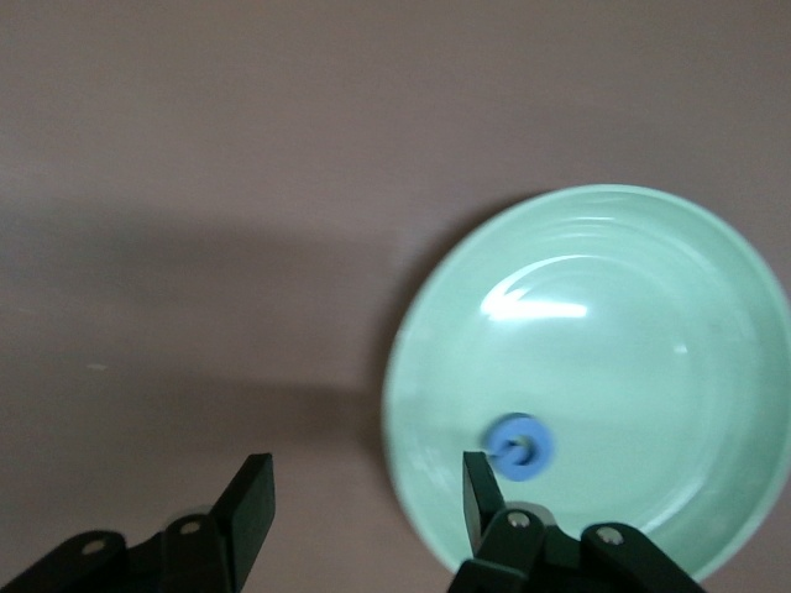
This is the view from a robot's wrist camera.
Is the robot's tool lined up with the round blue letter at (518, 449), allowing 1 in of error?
Nope
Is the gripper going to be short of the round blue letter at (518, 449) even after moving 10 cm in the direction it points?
Nope
